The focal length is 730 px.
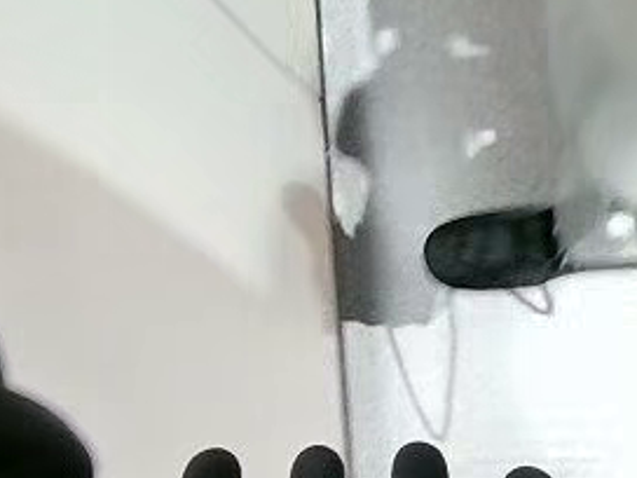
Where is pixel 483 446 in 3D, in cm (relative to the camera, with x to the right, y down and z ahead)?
(13.4, 16.9, 57.8)

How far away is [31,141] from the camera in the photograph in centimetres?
25.7

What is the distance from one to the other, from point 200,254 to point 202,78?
95 millimetres

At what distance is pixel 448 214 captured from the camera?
61.1 centimetres

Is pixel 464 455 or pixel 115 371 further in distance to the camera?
pixel 464 455

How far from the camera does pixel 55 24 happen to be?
0.924ft

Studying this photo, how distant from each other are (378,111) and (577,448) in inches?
12.63

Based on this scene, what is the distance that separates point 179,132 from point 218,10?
10.1 centimetres

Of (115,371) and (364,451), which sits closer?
(115,371)

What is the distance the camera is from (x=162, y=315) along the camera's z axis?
319 mm

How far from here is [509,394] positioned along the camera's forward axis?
1.901 feet

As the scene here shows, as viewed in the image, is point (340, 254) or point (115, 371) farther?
point (340, 254)

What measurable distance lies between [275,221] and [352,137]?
7.26 inches

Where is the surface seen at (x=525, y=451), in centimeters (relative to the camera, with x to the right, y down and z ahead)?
(16.7, 17.0, 57.1)

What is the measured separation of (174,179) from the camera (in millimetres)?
351

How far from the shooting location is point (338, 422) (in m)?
0.56

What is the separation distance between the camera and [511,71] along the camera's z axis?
0.62 m

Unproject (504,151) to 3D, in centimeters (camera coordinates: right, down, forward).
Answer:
(15.2, -7.0, 60.8)

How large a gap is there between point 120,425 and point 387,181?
1.281 feet

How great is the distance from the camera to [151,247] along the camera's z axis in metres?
0.32

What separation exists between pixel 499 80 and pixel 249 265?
307 mm
